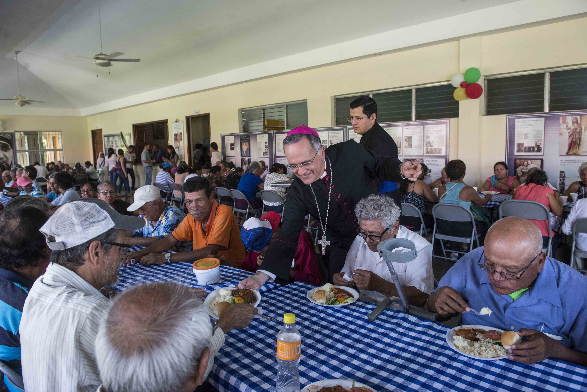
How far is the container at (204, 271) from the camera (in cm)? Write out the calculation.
Endpoints: (192, 271), (219, 271)
Physical span ≈ 14.1 cm
Span in the image = 219 − 192 = 27 px
Focal length ≈ 390 px
Distance from the camera = focal length × physical span ÷ span in the image = 390 × 14.1 ÷ 27 = 203.7 cm
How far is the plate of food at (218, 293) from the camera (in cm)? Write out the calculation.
Endpoints: (204, 303), (261, 297)
Physical span ≈ 23.4 cm
Span in the image = √((261 − 204)² + (303 − 297)²) = 57 px
Distance from the camera = focal length × physical span ÷ span in the image = 390 × 23.4 ÷ 57 = 160.1 cm
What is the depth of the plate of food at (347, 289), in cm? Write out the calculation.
Endpoints: (307, 291), (357, 299)
Physical span ≈ 22.6 cm
Span in the image = √((357 − 307)² + (299 − 291)²) = 51 px
Distance from the camera = focal length × physical span ÷ span in the image = 390 × 22.6 ÷ 51 = 172.8 cm
